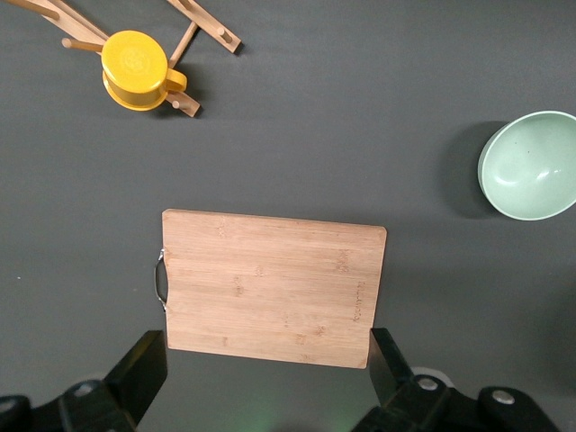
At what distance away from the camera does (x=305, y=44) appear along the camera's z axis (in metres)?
0.456

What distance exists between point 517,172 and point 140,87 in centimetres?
49.0

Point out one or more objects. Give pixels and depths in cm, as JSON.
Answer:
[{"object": "board", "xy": [270, 283], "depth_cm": 53.6}]

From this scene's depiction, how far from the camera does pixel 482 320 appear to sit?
0.541 m

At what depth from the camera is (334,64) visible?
460mm

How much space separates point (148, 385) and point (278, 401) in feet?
1.760

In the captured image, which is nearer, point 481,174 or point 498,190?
point 481,174

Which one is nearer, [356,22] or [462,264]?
[356,22]

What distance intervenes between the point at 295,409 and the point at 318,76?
21.45 inches

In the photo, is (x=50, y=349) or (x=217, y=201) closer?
(x=217, y=201)

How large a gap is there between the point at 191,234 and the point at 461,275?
412 mm

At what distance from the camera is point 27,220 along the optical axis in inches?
21.62

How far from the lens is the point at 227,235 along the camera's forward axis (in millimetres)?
521

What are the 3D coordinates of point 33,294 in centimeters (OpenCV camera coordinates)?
(-43.4, 12.7, 58.4)

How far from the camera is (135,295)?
0.571m

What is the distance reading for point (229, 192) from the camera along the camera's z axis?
1.689ft

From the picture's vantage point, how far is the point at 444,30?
441 mm

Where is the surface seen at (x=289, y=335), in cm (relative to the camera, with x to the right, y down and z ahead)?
(-0.2, 18.4, 55.7)
